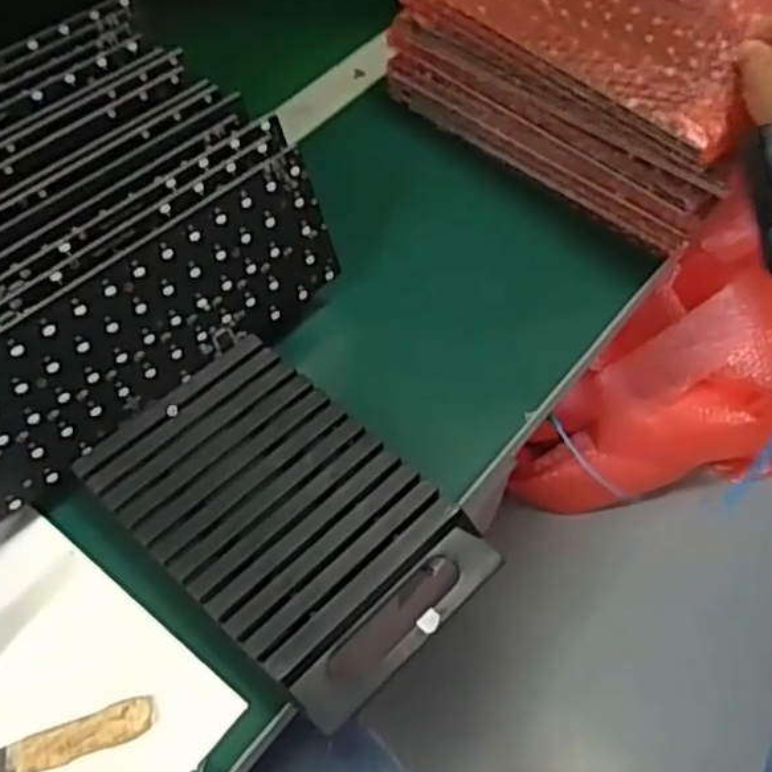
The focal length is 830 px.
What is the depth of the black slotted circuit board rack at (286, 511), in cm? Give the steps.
Opposite edges: (167, 397), (419, 649)
Physical span ≈ 20.4 cm
Span in the image = √((419 − 167)² + (649 − 397)²) = 356 px
Distance from the camera = focal length × physical span ÷ span in the image = 830 × 20.4 ÷ 356 = 47.6 cm
